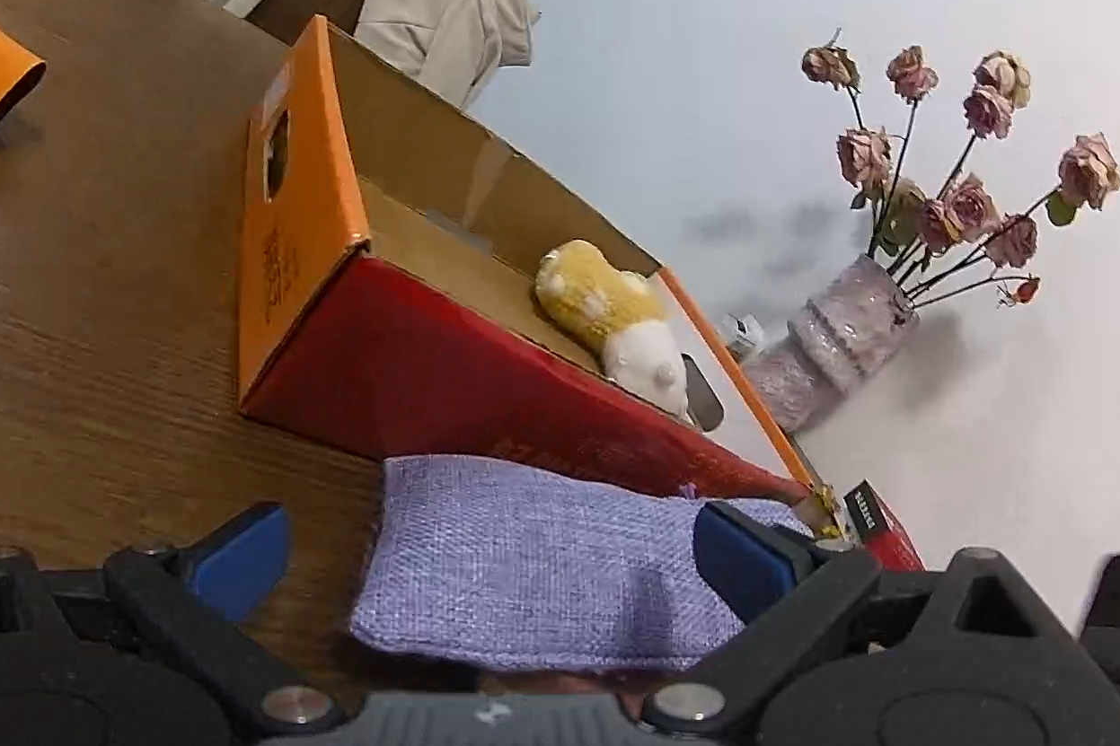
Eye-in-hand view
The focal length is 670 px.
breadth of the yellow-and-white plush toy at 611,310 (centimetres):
6.0
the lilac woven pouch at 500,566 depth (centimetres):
16.4
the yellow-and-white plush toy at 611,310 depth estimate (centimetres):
44.6
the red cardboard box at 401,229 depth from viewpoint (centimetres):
38.9
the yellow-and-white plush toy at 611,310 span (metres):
0.127
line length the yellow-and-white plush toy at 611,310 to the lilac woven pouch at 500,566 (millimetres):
302
